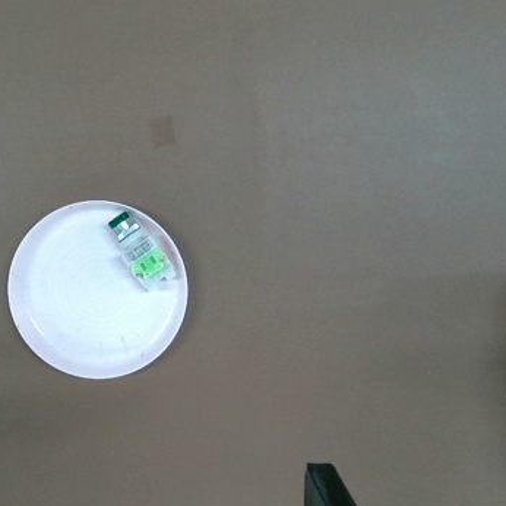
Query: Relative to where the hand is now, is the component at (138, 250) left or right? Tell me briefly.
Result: To reach the component at (138, 250), the hand has to go left.
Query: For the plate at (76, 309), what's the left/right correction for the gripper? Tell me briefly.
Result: The lateral offset of the plate at (76, 309) from the gripper fingertips is 9.7 centimeters left.
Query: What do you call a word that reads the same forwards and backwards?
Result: A word like that is called a palindrome.
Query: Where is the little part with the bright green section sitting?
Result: It is on the round white plate, near its right edge.
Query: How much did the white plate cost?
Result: The photo can't tell me that.
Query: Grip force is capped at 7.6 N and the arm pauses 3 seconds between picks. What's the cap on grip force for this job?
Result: 7.6 N
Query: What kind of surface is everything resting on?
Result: It's a plain, flat, brownish-grey surface.
